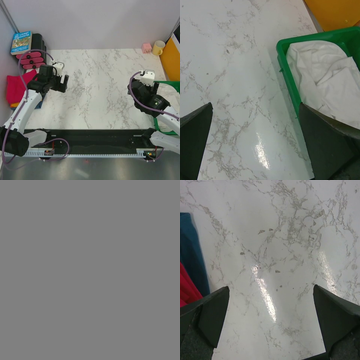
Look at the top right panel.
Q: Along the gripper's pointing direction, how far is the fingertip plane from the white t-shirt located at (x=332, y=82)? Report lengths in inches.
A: 6.8 inches
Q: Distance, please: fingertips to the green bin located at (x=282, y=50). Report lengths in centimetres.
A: 24.4 centimetres
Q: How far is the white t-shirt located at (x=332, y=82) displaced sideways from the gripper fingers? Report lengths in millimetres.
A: 194 millimetres right
